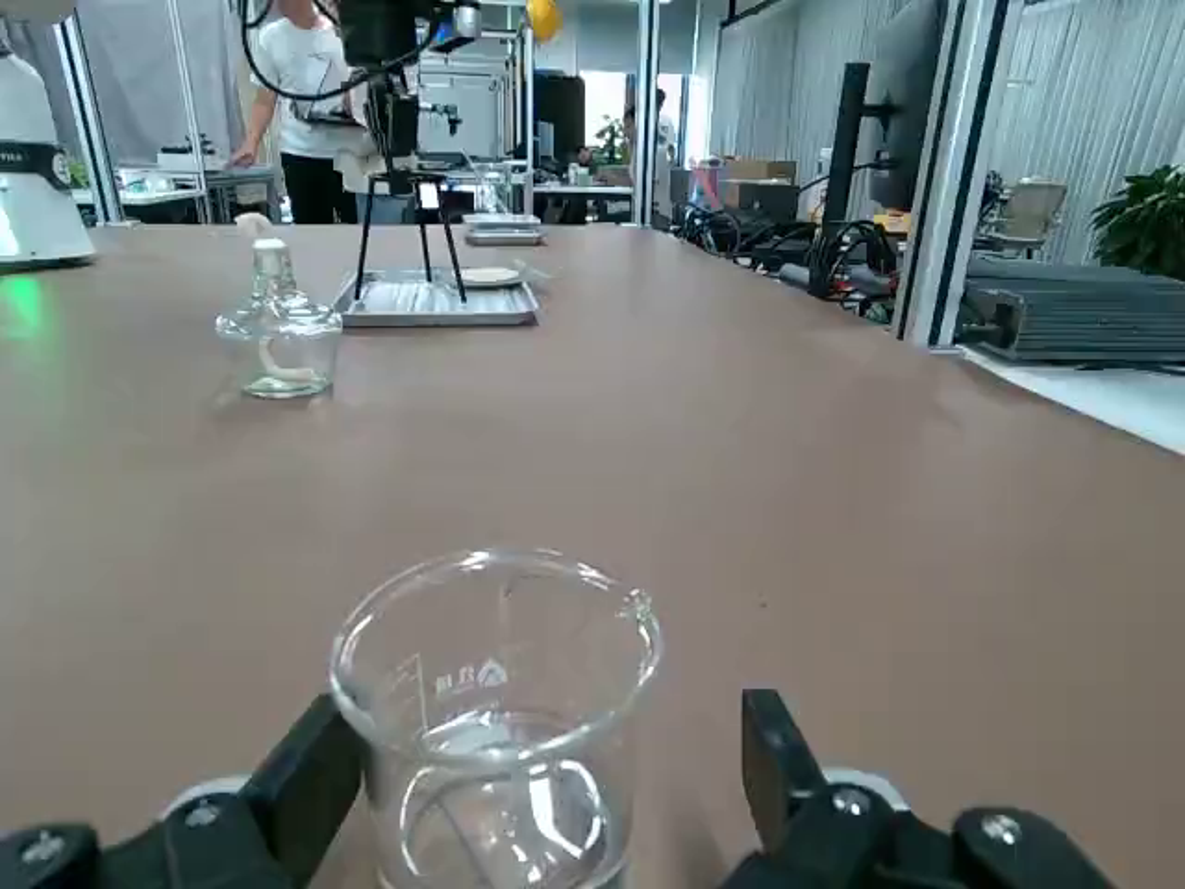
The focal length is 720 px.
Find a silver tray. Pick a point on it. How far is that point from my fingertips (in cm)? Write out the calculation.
Where the fingertips would meet: at (555, 698), depth ≈ 15.6 cm
Silver tray: at (400, 297), depth ≈ 76.7 cm
Ahead = object depth − fingertip depth = 76.7 − 15.6 = 61.1 cm
Right of the fingertips ≈ -19.9 cm
Down from the fingertips ≈ -21.6 cm
Total distance = √(ahead² + right² + down²) = √(61.1² + (-19.9)² + (-21.6)²) = 67.8 cm
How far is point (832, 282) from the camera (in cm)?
92.1
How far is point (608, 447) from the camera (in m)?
0.409
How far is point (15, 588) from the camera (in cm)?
26.2
